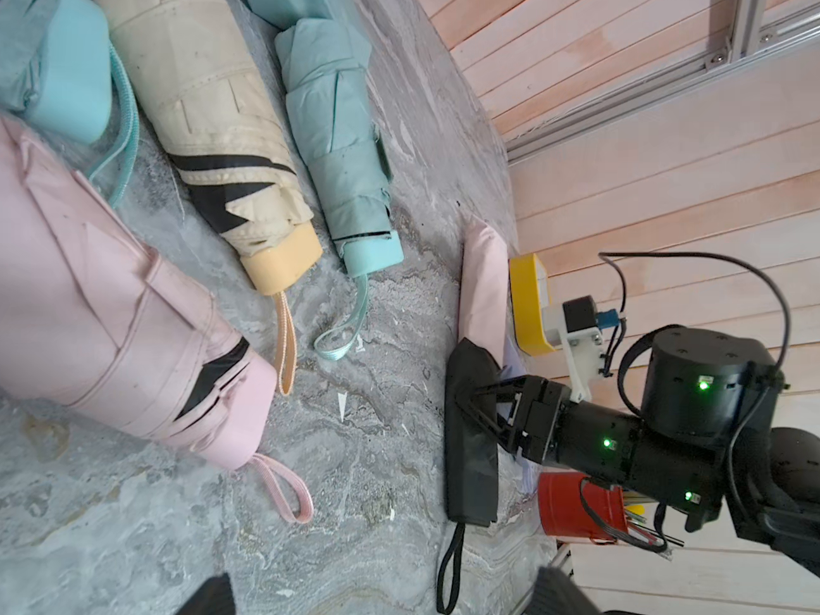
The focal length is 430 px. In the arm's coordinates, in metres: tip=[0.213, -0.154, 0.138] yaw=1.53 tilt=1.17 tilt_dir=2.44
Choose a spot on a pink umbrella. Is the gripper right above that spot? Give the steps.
Pink umbrella: at (19, 270)
Spot straight below the gripper: (111, 558)
Offset right in the image ≈ -0.059 m
Offset up in the image ≈ 0.075 m
Image right, in the arm's axes = (cos(yaw), sin(yaw)) = (cos(1.53), sin(1.53)) = (0.041, 0.999)
Image up, in the arm's axes = (-sin(yaw), cos(yaw)) = (-0.999, 0.041)
Move = offset right × image right + offset up × image up = -0.059 × (0.041, 0.999) + 0.075 × (-0.999, 0.041) = (-0.077, -0.056) m
New position = tip + move = (0.213, -0.154) + (-0.077, -0.056) = (0.136, -0.210) m
Distance to move = √((-0.077)² + (-0.056)²) = 0.095 m
Lined up (within 0.02 m)? 0.095 ≥ 0.02, so no
